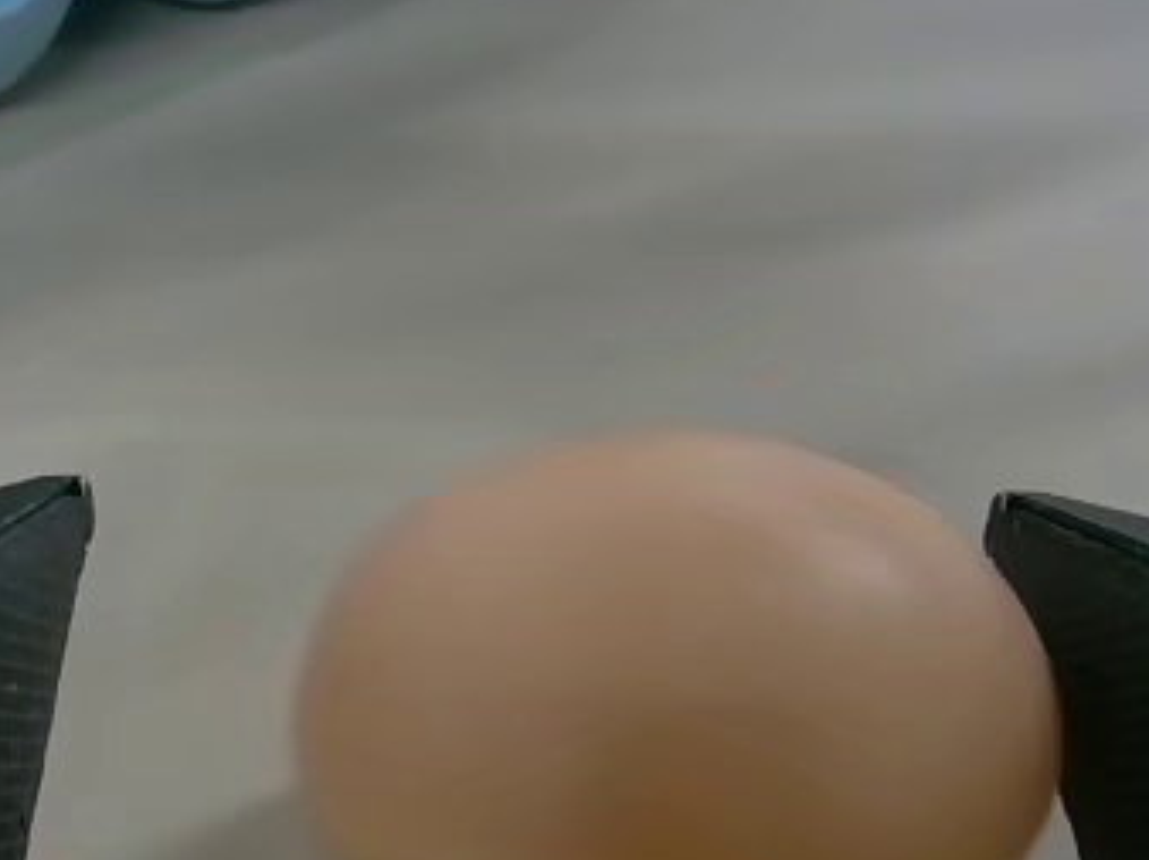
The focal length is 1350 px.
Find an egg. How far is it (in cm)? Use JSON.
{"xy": [674, 722], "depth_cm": 7.2}
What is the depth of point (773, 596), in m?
0.07
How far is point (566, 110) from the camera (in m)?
0.17
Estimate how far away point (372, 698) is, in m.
0.08
